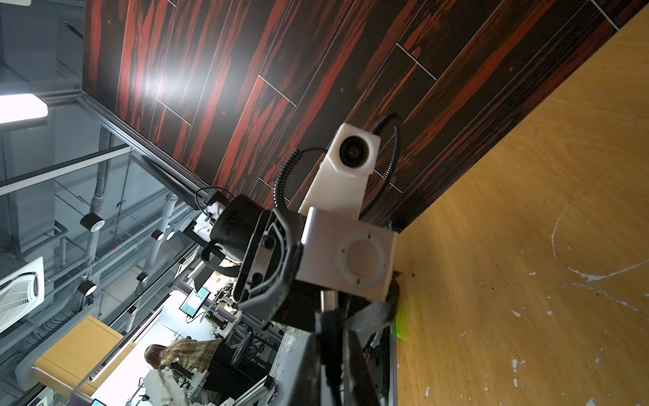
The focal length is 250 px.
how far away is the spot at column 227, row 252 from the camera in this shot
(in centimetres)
23.6 centimetres or so.
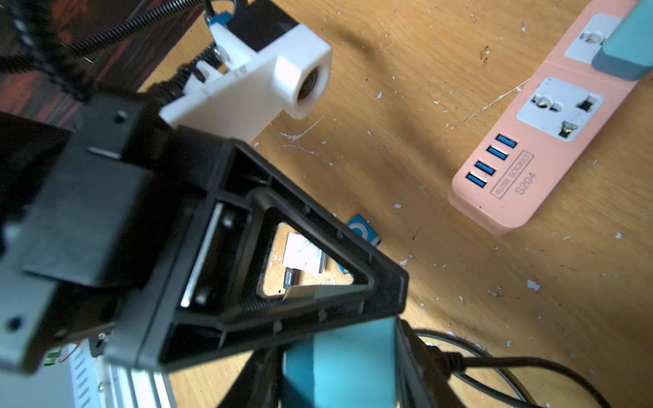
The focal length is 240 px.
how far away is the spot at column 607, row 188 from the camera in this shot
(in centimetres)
15.3 centimetres or so.
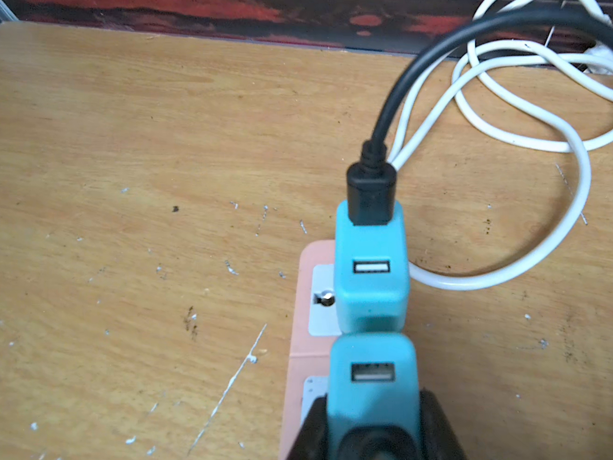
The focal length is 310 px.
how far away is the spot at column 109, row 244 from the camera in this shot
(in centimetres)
23.4 centimetres or so.
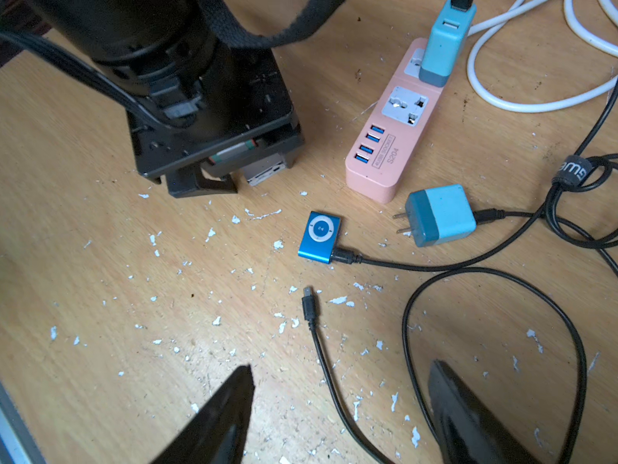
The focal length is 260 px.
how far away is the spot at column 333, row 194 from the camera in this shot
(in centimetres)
24.9 centimetres or so.
